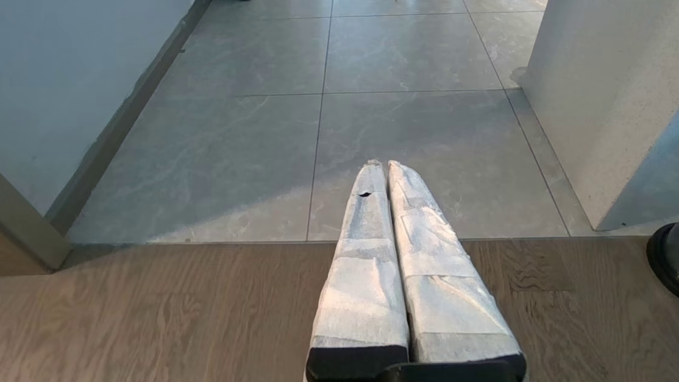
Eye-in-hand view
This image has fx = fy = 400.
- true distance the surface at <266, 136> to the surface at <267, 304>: 0.57 meters.
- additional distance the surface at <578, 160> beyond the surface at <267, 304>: 0.14 meters.
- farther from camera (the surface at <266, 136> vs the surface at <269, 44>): The surface at <269, 44>.
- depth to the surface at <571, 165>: 1.01 meters.
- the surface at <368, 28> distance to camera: 1.72 meters.
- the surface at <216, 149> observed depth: 1.20 meters.
